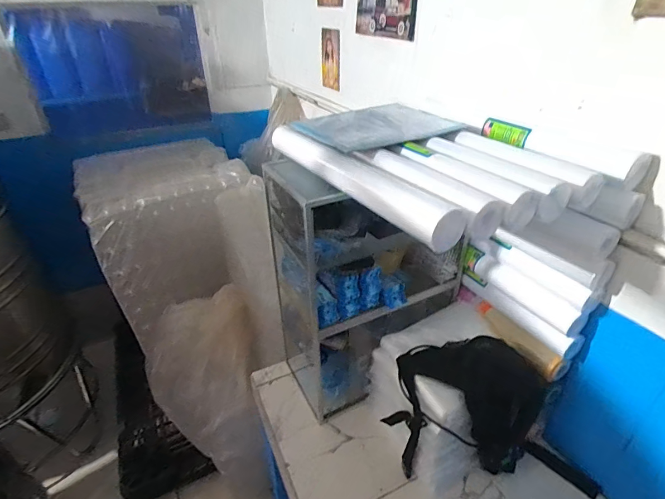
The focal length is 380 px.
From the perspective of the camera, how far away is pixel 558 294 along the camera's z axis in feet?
2.57

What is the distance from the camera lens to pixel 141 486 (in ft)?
5.19

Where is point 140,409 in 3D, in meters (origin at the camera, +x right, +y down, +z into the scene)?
(-0.897, 0.746, 1.789)

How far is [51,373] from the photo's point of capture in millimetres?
1543

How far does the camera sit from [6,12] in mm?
1270

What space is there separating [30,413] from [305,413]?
4.072 ft

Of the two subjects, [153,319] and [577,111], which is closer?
[577,111]

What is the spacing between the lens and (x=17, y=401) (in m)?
1.48

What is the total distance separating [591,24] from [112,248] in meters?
1.47

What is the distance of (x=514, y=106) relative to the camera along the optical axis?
771mm

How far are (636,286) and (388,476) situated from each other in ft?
2.04

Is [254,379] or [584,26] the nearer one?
[584,26]

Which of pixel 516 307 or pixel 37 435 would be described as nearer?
pixel 516 307

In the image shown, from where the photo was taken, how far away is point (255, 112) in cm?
210.7

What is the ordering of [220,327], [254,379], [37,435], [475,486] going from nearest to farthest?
[475,486] → [254,379] → [220,327] → [37,435]

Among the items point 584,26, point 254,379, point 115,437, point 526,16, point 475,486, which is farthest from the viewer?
point 115,437

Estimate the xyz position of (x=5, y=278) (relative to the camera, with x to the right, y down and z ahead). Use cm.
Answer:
(-110.9, 9.9, 130.2)

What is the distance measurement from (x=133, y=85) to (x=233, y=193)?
3.744 ft

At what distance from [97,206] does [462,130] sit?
1.20 m

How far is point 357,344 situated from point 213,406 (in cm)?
65.4

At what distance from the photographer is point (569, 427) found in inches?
33.43

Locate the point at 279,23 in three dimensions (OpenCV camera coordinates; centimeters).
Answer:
(-23.1, -98.0, 166.4)

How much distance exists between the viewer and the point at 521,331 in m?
0.82
